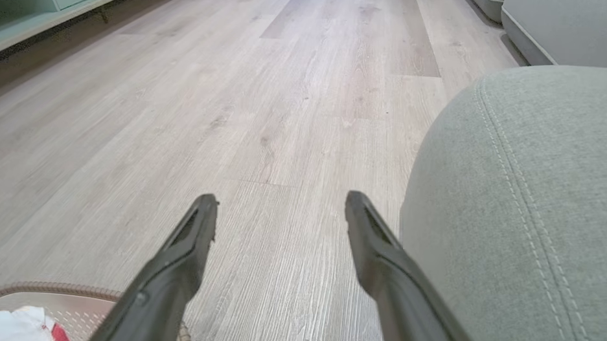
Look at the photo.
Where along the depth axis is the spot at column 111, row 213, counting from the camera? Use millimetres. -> 645 millimetres or so.
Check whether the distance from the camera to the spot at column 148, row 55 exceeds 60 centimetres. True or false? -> true
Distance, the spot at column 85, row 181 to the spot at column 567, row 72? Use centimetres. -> Just about 86.6 centimetres.
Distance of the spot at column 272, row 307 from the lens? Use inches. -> It's about 20.0 inches away.
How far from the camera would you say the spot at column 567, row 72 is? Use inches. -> Somewhere near 12.4 inches.
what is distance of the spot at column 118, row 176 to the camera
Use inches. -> About 28.6 inches from the camera.
